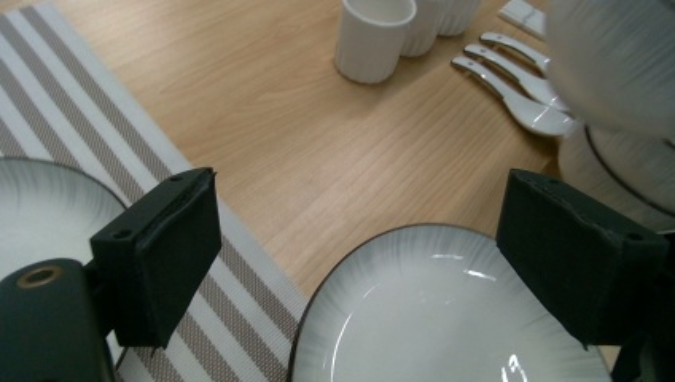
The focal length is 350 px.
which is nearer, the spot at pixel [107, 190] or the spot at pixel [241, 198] the spot at pixel [107, 190]
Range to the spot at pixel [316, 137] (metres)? 0.288 metres
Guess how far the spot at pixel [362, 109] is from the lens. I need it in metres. 0.312 metres
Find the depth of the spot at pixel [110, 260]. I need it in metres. 0.064 metres
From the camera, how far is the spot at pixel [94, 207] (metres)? 0.213 metres
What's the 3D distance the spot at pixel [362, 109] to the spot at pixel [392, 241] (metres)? 0.143 metres
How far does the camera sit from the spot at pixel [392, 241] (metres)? 0.216 metres
